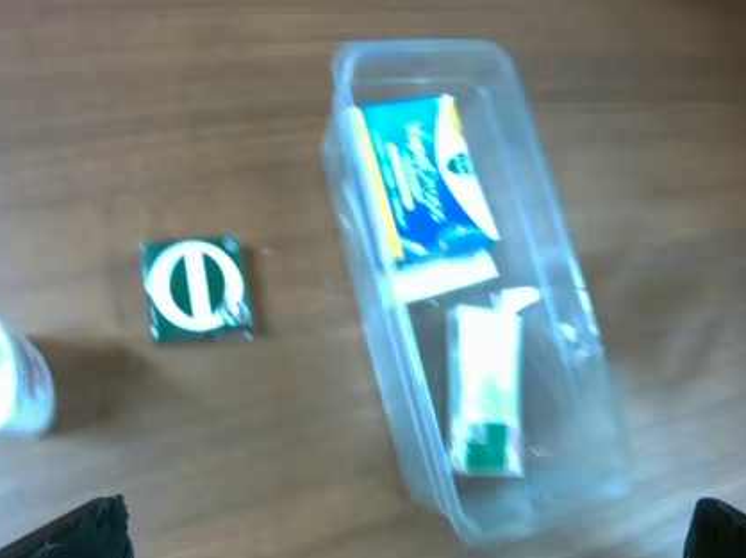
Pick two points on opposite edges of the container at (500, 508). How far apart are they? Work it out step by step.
Actual size: about 36.1 cm
Edge pixels: (404, 41), (535, 532)
Apparent size = sqrt((535 - 404)^2 + (532 - 41)^2) = 508 px
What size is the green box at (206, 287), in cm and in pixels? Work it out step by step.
Actual size: about 6.2 cm
Edge pixels: (146, 294), (247, 283)
Apparent size = sqrt((247 - 146)^2 + (294 - 283)^2) = 102 px
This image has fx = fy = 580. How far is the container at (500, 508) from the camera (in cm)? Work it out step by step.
Distance = focal length * actual size / apparent size = 580 * 36.1 / 508 = 41.2 cm
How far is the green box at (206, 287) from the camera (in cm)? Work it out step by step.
Distance = focal length * actual size / apparent size = 580 * 6.2 / 102 = 35.3 cm
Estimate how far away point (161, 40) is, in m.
0.424
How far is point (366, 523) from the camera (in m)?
0.400
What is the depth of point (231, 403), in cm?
38.9
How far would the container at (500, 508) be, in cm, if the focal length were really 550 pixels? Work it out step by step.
Distance = focal length * actual size / apparent size = 550 * 36.1 / 508 = 39.1 cm
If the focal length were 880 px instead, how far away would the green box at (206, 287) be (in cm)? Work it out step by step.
Distance = focal length * actual size / apparent size = 880 * 6.2 / 102 = 53.5 cm
